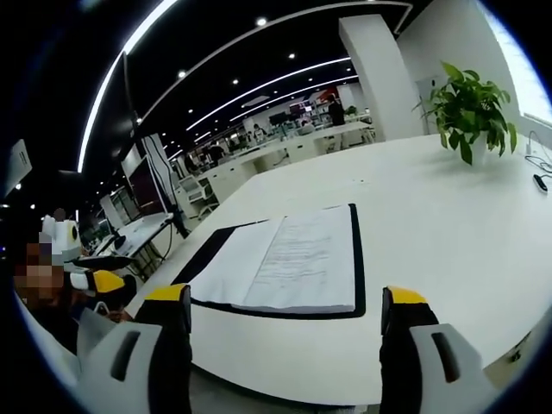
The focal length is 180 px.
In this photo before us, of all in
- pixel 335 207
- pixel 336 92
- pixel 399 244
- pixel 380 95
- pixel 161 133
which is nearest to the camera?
pixel 399 244

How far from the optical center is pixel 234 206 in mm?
823

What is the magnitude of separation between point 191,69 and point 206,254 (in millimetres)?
3199

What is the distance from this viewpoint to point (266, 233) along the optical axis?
0.482 metres

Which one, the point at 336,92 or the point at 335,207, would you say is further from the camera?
the point at 336,92

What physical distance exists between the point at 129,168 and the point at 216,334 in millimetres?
5272

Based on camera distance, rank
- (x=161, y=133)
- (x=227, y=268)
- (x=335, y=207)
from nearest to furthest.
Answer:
1. (x=227, y=268)
2. (x=335, y=207)
3. (x=161, y=133)

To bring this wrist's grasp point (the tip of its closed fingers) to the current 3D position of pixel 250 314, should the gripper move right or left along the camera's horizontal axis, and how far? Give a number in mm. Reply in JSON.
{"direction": "left", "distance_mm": 59}

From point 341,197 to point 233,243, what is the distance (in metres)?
0.342

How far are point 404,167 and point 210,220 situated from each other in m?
0.832

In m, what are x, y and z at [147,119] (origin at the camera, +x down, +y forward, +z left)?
(-2.295, 3.148, 3.374)

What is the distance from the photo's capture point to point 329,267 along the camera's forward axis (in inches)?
11.38

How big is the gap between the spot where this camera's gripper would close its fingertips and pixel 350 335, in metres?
0.137

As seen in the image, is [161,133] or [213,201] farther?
[161,133]

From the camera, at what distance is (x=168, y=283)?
0.434m

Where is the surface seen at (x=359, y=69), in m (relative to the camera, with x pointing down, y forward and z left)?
(-2.243, 2.029, -1.200)

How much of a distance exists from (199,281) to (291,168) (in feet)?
2.780

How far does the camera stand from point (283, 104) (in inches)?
218.69

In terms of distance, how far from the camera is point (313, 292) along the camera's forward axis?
25.4 centimetres

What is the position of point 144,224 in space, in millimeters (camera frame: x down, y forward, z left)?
(58, 652, 628)

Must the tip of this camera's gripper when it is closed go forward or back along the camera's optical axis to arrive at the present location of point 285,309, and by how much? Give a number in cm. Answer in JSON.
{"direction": "forward", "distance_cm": 12.2}

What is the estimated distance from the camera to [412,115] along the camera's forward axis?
1.952 meters

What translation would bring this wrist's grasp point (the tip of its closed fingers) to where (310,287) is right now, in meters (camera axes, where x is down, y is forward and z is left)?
(0.057, 0.141, -0.038)

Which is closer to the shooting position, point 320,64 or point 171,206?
point 171,206

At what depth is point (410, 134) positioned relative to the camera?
2.108 meters

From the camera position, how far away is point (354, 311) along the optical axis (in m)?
0.209

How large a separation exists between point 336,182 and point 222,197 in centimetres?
265.4
